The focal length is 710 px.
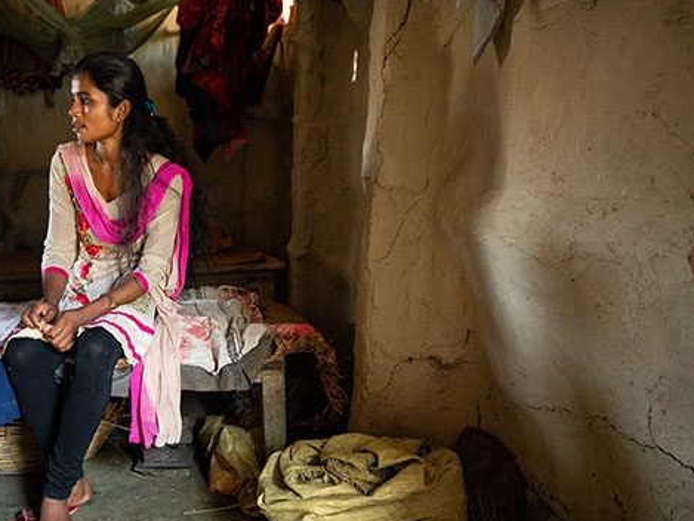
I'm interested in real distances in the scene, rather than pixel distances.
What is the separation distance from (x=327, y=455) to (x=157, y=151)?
50.3 inches

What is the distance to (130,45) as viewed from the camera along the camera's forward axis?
4.49 metres

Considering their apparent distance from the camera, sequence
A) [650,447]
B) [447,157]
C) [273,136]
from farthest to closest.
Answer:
[273,136]
[447,157]
[650,447]

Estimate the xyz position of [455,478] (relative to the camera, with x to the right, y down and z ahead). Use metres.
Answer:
(0.32, 0.67, 2.21)

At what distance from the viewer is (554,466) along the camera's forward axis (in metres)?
2.18

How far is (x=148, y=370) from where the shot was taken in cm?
245

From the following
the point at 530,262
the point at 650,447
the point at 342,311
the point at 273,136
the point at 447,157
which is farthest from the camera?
the point at 273,136

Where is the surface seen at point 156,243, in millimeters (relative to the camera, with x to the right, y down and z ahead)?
(-692, -62, 2514)

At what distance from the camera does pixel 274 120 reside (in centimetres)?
489

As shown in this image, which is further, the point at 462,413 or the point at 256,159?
the point at 256,159

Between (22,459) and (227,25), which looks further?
(227,25)

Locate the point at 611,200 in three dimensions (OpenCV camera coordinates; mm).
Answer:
(615, -140, 1750)

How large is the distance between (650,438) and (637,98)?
30.6 inches

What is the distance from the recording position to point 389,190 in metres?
2.66

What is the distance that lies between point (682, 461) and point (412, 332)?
117 centimetres

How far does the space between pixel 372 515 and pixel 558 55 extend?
4.48 ft

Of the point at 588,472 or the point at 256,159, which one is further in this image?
the point at 256,159

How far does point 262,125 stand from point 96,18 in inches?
52.0

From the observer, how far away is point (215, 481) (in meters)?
2.62

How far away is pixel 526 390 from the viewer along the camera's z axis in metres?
2.26

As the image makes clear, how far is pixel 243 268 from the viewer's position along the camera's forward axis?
157 inches

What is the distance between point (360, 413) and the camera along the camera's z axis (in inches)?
108

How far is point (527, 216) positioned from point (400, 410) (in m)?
1.00
